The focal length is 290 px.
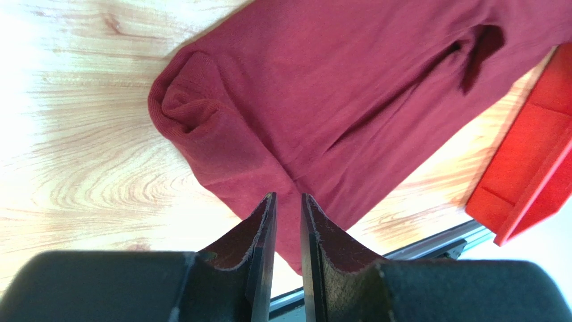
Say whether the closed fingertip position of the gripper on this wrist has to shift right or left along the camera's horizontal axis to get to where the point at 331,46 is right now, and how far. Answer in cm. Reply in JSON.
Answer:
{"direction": "right", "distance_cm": 2.9}

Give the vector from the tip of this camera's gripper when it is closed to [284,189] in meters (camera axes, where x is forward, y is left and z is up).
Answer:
(0.071, 0.004, -0.001)

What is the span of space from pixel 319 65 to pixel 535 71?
0.37 m

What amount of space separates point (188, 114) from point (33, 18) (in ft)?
0.23

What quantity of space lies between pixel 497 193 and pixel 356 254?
1.630 feet

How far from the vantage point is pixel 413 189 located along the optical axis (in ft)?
1.23

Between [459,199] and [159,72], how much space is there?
49.5cm

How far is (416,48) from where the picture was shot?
0.23 meters

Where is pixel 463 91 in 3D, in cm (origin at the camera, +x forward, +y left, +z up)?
(28.8, -17.4, 7.3)

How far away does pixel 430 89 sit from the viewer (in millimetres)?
266

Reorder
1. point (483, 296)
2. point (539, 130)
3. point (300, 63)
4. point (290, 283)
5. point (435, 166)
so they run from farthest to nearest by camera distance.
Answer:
point (539, 130) → point (435, 166) → point (290, 283) → point (300, 63) → point (483, 296)

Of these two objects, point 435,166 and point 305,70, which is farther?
point 435,166

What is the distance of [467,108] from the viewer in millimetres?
319

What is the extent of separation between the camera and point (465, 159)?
416mm

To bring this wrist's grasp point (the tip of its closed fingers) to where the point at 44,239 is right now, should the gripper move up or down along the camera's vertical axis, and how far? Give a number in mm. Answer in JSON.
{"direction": "down", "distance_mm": 24}

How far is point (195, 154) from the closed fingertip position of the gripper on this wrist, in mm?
57

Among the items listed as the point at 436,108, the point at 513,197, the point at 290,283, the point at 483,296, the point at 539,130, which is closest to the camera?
the point at 483,296

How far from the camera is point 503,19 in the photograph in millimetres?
233

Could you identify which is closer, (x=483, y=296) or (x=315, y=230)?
(x=483, y=296)

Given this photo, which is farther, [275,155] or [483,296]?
[275,155]

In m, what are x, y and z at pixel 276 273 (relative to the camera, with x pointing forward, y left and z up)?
(0.303, 0.014, -0.114)

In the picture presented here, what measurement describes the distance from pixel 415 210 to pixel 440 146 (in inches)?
4.54

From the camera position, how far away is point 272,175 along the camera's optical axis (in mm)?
202

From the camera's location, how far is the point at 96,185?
0.534 feet

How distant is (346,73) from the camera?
214 millimetres

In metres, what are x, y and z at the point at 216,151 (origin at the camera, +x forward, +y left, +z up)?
(0.161, 0.041, 0.007)

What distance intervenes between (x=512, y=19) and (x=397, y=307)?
1.001ft
